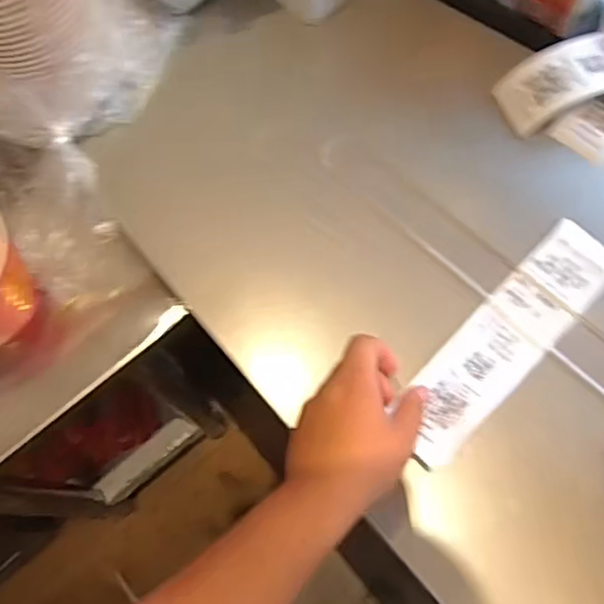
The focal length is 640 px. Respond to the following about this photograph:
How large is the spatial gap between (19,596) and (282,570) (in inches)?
45.72

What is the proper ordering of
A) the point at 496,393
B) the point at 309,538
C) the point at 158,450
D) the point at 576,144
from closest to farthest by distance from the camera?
the point at 309,538
the point at 496,393
the point at 576,144
the point at 158,450

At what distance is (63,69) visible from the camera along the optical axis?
1.708 ft

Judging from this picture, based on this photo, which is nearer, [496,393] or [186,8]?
[496,393]

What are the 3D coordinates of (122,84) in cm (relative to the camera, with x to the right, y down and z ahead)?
(-16.7, -20.4, 57.3)

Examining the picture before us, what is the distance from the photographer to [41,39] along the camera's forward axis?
49.6cm

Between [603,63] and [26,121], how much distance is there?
1.645ft

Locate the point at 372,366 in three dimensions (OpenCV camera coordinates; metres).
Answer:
(0.045, 0.040, 0.416)

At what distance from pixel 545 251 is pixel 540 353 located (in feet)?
0.282

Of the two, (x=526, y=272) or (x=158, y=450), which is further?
(x=158, y=450)

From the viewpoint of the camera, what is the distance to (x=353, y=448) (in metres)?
0.382

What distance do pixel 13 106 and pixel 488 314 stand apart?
1.420 feet

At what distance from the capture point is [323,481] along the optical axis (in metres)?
0.373

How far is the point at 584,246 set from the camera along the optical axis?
512mm

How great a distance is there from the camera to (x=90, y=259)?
1.869ft

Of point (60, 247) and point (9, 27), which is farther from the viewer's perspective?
point (60, 247)

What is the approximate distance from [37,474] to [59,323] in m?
0.468

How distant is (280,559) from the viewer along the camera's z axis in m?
0.349

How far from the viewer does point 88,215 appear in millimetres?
546

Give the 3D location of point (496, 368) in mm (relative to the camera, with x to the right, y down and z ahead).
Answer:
(145, 48, 486)

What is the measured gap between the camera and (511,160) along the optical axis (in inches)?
29.45

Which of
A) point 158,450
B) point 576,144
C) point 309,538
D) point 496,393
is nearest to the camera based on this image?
point 309,538

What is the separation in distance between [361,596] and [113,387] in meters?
0.559
